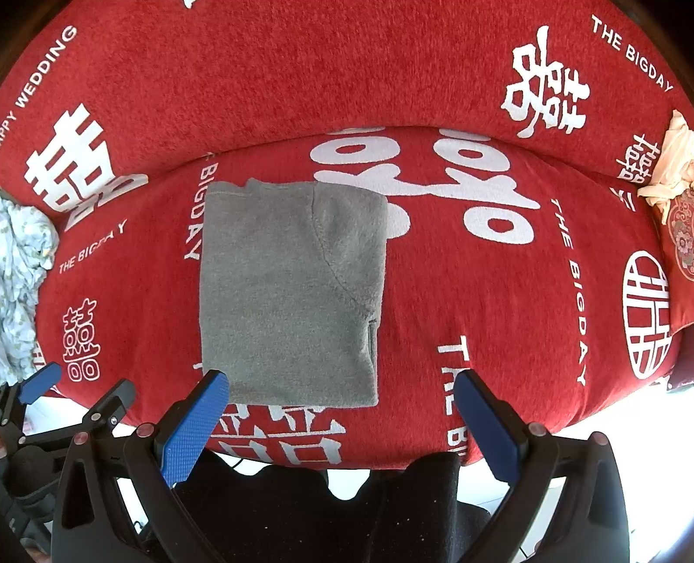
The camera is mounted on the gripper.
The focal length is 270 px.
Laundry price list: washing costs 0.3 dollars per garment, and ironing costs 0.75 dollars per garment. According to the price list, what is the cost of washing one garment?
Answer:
0.3 dollars
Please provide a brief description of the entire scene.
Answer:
A folded grey garment lies on a red, fabric-covered surface resembling a sofa, which is decorated with white characters and English lettering. Dark gripper arms with blue pads extend into the view from the bottom, and pale crumpled fabric is visible at the left edge.
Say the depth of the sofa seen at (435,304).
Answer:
0.308 m
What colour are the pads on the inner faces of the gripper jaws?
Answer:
Blue
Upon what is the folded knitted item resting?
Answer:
The red sofa-like seat with white lettering
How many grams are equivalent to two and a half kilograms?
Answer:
2,500 grams
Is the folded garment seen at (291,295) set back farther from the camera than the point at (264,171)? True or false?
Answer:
false
